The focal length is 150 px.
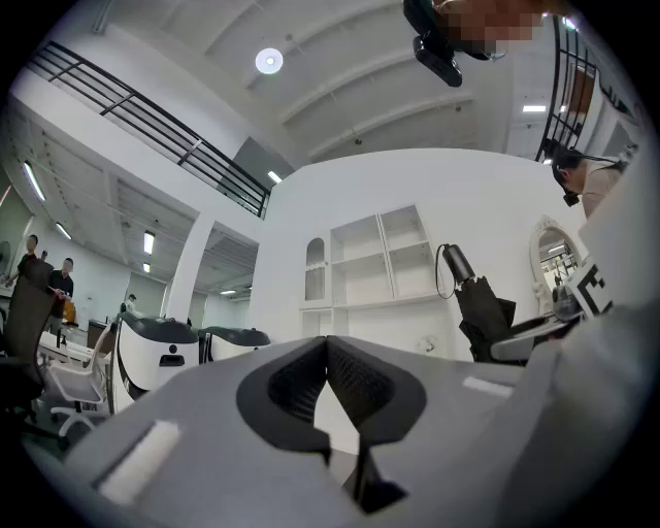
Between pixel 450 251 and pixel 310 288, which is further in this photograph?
pixel 310 288

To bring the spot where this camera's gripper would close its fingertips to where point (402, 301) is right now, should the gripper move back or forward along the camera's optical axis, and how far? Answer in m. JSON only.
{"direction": "forward", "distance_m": 0.758}

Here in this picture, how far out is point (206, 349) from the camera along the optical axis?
1.00 m

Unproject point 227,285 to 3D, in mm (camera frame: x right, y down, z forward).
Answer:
(-3594, 863, 5081)

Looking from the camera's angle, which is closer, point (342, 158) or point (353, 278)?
point (353, 278)

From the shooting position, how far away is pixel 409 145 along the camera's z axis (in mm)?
3276

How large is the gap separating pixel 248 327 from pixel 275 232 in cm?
138.5

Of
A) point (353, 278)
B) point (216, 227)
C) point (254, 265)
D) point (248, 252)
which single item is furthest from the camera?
point (254, 265)

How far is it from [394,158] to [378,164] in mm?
199

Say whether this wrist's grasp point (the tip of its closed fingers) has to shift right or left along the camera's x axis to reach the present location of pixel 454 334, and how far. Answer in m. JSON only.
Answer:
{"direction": "right", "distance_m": 0.794}

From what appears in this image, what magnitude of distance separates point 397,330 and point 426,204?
105.0 centimetres

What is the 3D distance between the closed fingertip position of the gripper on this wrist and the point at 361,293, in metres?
1.16

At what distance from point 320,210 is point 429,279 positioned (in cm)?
141.0

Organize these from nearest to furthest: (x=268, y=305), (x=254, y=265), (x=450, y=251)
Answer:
1. (x=450, y=251)
2. (x=268, y=305)
3. (x=254, y=265)

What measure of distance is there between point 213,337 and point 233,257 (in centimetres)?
270.8

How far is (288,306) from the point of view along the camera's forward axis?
5.116 ft

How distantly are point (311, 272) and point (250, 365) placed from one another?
3.806 feet

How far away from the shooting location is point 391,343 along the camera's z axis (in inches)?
37.55

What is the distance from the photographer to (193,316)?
5.16 metres

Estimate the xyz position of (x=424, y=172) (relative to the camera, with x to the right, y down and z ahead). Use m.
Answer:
(0.975, -0.883, 1.269)

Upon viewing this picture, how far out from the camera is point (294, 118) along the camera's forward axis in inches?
135.56

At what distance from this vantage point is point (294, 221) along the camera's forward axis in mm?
2063

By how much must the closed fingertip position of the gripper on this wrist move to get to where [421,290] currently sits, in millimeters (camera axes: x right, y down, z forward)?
(660, 149, 873)

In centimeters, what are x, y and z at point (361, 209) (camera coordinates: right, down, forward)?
(35.8, -52.6, 151.1)

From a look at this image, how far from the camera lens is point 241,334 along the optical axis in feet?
3.62

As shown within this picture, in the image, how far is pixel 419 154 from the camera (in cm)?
138.2

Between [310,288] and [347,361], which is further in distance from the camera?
[310,288]
